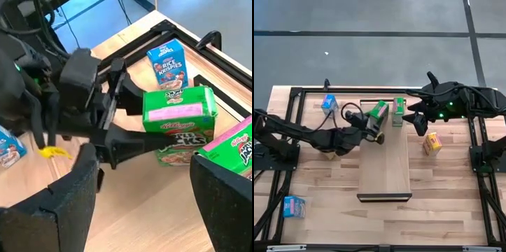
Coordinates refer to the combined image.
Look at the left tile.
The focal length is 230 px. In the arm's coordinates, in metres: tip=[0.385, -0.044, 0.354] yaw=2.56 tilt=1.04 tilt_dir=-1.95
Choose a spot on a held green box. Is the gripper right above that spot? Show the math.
Held green box: at (178, 120)
Spot straight below the gripper: (190, 243)
Gap right in the picture: about 0.016 m, after correcting for the viewing angle (in raw pixels, the point is left of the landing spot)
Gap up in the picture: about 0.093 m
Picture right, in the arm's axes = (cos(yaw), sin(yaw)) = (cos(2.56), sin(2.56)) = (-0.836, 0.549)
Picture up, in the arm's axes = (-sin(yaw), cos(yaw)) = (-0.549, -0.836)
Move = gap right * picture right + gap up * picture up = 0.016 * (-0.836, 0.549) + 0.093 * (-0.549, -0.836) = (-0.064, -0.069) m
New position = tip + move = (0.385, -0.044) + (-0.064, -0.069) = (0.321, -0.113) m
Distance to move = sqrt((-0.064)^2 + (-0.069)^2) = 0.094 m
Lined up (within 0.02 m)? 0.094 >= 0.02, so no
